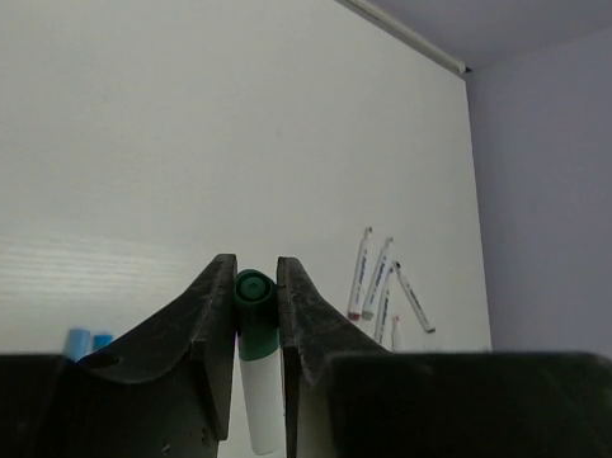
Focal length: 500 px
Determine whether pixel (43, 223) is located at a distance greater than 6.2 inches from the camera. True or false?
True.
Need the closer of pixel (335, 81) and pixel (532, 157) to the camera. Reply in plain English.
Going with pixel (335, 81).
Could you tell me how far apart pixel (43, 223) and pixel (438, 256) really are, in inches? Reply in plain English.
It comes to 20.8 inches.
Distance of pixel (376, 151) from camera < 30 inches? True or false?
True.
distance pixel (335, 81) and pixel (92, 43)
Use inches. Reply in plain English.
It's about 11.8 inches.
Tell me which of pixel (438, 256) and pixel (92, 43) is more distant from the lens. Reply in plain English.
Pixel (438, 256), I'd say.
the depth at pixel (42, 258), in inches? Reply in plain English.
12.4 inches, roughly.
